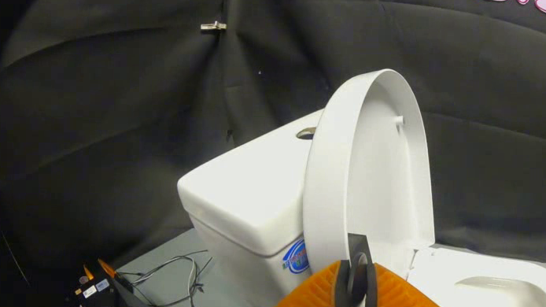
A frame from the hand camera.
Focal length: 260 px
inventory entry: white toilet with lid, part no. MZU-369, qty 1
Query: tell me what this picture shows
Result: a white toilet with its lid up in front of a black fabric backdrop, with a gripper's orange fingers at the bottom edge.
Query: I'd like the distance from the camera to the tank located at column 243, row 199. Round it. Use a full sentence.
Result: The range from the camera to the tank located at column 243, row 199 is 18cm.
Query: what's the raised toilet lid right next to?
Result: the raised lid is right next to the white toilet tank.
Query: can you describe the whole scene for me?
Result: a white toilet stands tilted in the view with its lid raised and a blue mark on its tank. black fabric hangs behind it, with a small metallic piece near the top. orange and black gripper fingers poke in from below, and some dark cables lie on a grey surface at the lower left.
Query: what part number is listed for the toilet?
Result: the part number listed is MZU-369.
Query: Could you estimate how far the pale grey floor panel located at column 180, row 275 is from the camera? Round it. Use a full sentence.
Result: From the lens, the pale grey floor panel located at column 180, row 275 is about 83cm away.
